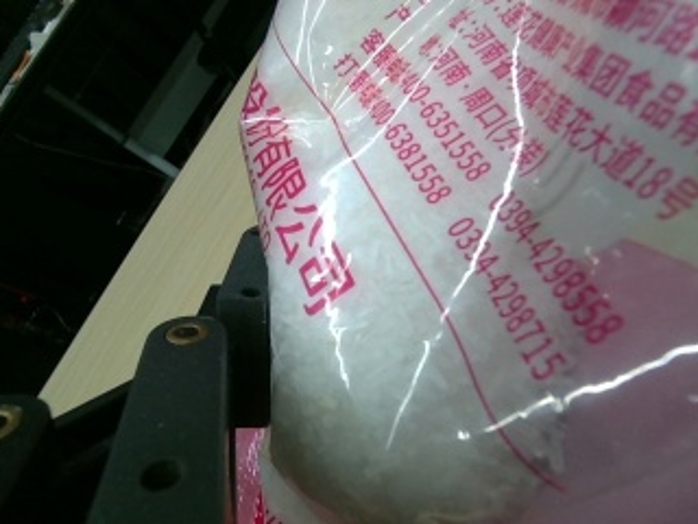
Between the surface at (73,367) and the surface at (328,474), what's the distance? 469 millimeters
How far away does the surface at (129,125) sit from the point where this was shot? 1417 millimeters
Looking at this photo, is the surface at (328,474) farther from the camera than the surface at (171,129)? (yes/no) No
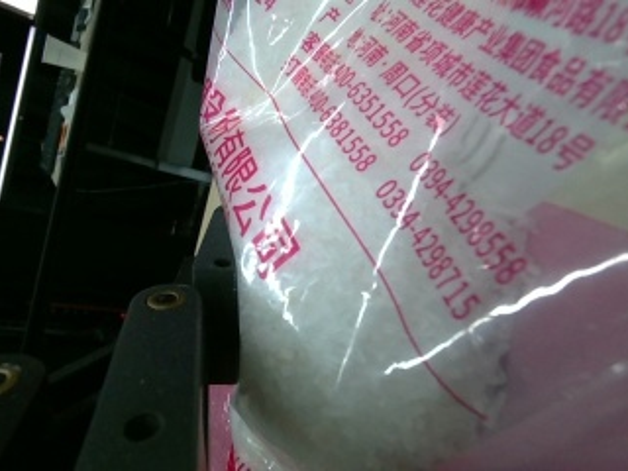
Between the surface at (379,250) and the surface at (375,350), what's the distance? 16 millimeters
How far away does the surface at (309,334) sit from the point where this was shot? 74 millimeters
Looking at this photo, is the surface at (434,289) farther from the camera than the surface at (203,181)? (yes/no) No
